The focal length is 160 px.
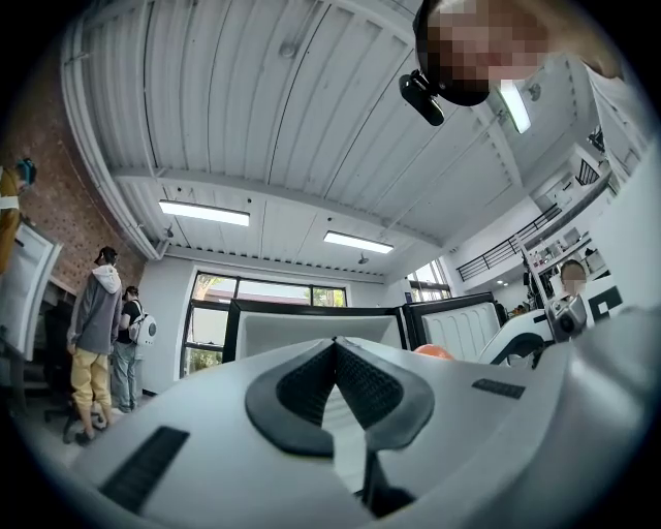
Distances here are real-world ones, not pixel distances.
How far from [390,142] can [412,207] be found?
1.107 metres

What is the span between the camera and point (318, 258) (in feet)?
11.164

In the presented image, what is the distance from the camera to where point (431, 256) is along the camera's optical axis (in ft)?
10.415

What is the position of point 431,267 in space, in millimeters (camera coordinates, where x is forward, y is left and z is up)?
(6665, -4714, -143)

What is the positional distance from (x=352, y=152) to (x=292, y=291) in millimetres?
3032

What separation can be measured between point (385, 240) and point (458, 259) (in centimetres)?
703.3

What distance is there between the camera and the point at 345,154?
1491 mm

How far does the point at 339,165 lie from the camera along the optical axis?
160.6 cm

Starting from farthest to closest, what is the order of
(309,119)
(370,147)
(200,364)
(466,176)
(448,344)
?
(200,364) → (466,176) → (370,147) → (309,119) → (448,344)

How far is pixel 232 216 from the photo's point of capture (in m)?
1.625

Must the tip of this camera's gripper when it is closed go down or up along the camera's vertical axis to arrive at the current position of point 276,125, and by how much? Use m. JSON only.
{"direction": "up", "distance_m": 1.380}

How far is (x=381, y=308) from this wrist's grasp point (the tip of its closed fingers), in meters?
0.332

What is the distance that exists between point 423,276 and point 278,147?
6.741 m

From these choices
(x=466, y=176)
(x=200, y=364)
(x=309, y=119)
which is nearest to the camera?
(x=309, y=119)

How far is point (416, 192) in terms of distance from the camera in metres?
1.962

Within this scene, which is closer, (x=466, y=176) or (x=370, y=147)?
(x=370, y=147)

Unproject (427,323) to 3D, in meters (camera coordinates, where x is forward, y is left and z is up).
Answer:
(0.350, -0.245, -0.154)

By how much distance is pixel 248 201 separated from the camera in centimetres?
189.5

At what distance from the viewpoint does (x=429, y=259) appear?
324.3 centimetres

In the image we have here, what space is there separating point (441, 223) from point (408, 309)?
2.989 m

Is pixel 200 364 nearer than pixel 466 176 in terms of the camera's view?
No

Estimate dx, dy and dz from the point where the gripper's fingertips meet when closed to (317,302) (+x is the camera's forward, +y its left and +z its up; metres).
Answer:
(3.601, 0.350, -0.875)

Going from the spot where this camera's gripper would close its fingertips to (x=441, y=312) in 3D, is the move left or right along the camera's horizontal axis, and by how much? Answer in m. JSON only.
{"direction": "right", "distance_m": 0.303}

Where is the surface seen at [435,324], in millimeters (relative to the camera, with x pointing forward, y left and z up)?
(357, -277, -163)

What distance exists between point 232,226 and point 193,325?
7.470ft

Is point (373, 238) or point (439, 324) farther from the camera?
point (373, 238)

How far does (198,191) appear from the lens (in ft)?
5.246
